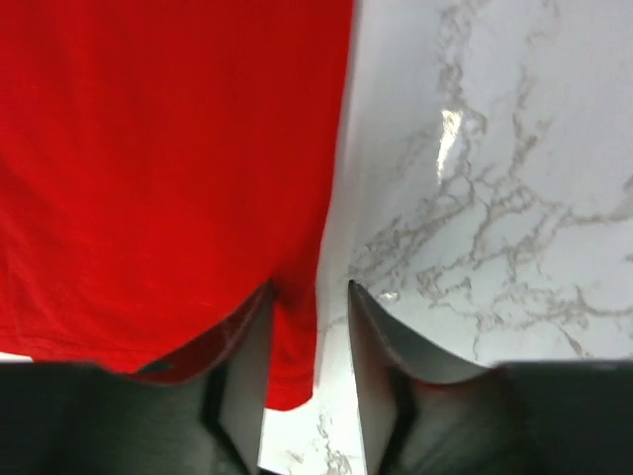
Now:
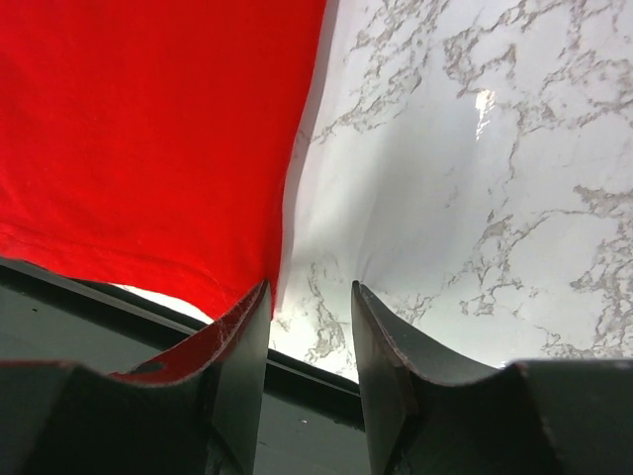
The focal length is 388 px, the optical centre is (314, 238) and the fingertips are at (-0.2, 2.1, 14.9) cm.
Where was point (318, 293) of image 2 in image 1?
[326, 436]
